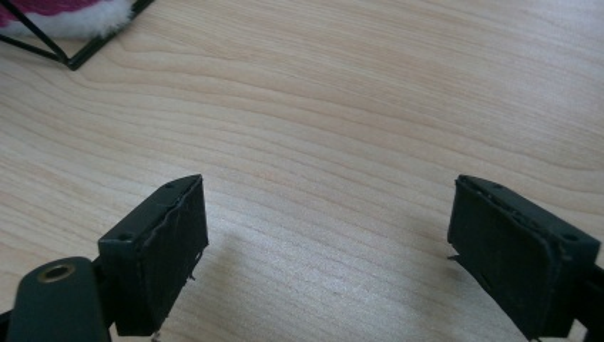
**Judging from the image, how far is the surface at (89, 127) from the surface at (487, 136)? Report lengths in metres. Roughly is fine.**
0.17 m

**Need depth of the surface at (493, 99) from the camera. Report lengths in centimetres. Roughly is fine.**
The camera is 14 cm from the surface at (493, 99).

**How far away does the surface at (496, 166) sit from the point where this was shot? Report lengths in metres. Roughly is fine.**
0.12 m.

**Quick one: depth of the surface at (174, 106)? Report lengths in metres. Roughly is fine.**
Around 0.14 m.

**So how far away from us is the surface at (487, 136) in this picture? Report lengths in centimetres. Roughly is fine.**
I'd estimate 13 cm.

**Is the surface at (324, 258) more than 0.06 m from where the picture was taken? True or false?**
true

